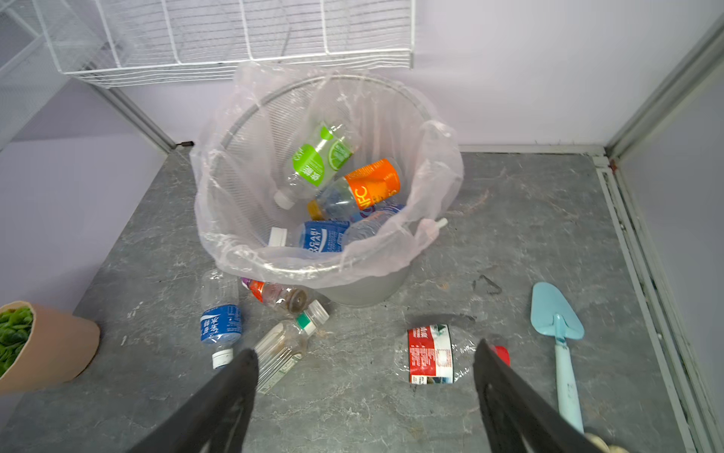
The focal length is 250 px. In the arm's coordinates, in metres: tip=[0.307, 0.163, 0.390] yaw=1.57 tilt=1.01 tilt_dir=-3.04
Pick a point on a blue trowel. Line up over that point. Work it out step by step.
Blue trowel: at (554, 319)
Spot straight below the gripper: (401, 375)
Offset right in the image ≈ 0.244 m
Offset up in the image ≈ 0.067 m
Image right, in the arm's axes = (cos(yaw), sin(yaw)) = (cos(1.57), sin(1.57)) = (0.001, 1.000)
Image up, in the arm's axes = (-sin(yaw), cos(yaw)) = (-1.000, 0.001)
Move = offset right × image right + offset up × image up = 0.244 × (0.001, 1.000) + 0.067 × (-1.000, 0.001) = (-0.067, 0.244) m
Target = tip + move = (0.307, 0.163) + (-0.067, 0.244) = (0.240, 0.407) m
Distance to move = √((-0.067)² + 0.244²) = 0.253 m
Already lined up (within 0.02 m)? 0.253 ≥ 0.02, so no
